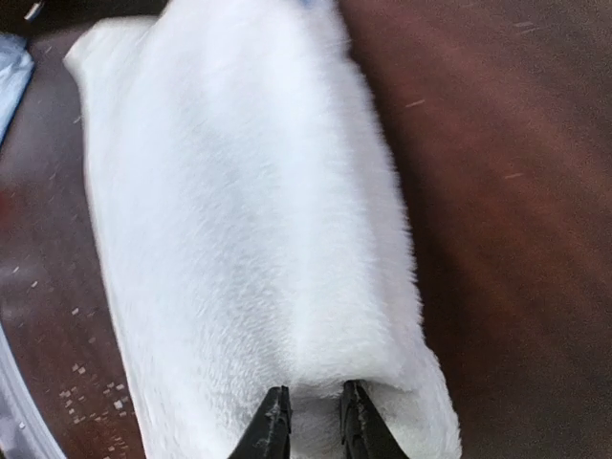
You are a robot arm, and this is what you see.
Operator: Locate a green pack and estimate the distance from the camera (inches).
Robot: I'd need a view that shows the green pack, and this one doesn't.
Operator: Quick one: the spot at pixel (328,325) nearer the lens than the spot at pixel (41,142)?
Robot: yes
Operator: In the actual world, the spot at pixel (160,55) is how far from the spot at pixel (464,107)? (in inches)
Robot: about 4.9 in
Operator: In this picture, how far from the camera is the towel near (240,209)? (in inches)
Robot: about 4.0 in
